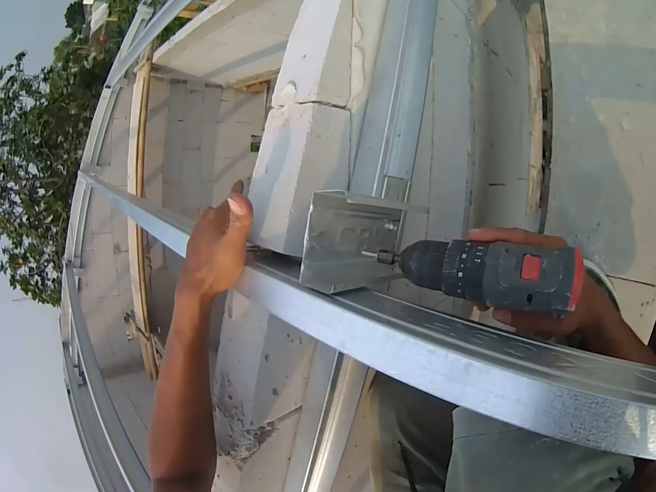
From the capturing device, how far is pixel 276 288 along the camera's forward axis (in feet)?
0.915

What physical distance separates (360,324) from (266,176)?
0.633ft

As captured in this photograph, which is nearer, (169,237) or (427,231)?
(169,237)

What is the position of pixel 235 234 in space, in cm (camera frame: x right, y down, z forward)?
(-7.8, -0.9, 27.5)

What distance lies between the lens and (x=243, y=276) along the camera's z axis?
1.018 ft

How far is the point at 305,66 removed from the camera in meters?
0.320

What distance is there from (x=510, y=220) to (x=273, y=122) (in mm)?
919

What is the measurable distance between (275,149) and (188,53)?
2.200m

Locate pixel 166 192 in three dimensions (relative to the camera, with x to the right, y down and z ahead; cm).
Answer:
(-149.4, -47.1, 278.6)

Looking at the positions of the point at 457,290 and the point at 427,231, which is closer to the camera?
the point at 457,290

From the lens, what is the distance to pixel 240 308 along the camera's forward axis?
13.47 inches

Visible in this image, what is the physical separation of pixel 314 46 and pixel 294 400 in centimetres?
40.3

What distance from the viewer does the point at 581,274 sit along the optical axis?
0.185 metres

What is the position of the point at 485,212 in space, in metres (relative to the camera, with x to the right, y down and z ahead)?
(0.375, -0.073, 0.729)

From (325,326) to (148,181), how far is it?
2.961 m

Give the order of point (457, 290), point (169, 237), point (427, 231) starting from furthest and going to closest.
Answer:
point (427, 231) → point (169, 237) → point (457, 290)

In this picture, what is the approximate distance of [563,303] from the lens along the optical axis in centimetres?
19.0

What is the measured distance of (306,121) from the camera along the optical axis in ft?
1.009

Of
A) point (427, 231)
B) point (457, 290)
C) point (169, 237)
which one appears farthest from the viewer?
point (427, 231)

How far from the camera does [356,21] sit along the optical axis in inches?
12.50

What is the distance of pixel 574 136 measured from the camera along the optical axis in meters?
0.411

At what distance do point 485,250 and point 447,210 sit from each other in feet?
1.154
